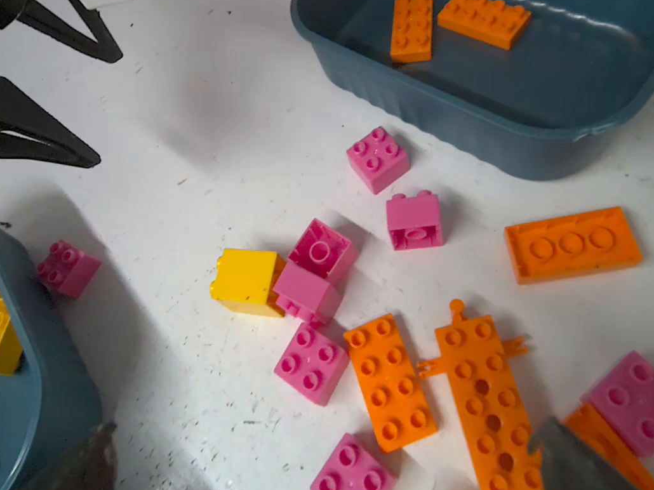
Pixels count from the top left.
Input: In the frame, is the pink square lego at (633, 397) left or right of the gripper jaws?
A) right B) left
Output: A)
Input: Toward which side of the photo does the orange brick at (579, 244) have to be moved to sit in line with the gripper?
A) right B) left
Output: B)
Input: Please determine whether the pink brick at (312, 365) exceeds 0.4 m in straight-line distance from the gripper's fingertips.
A) Yes B) No
Output: B)
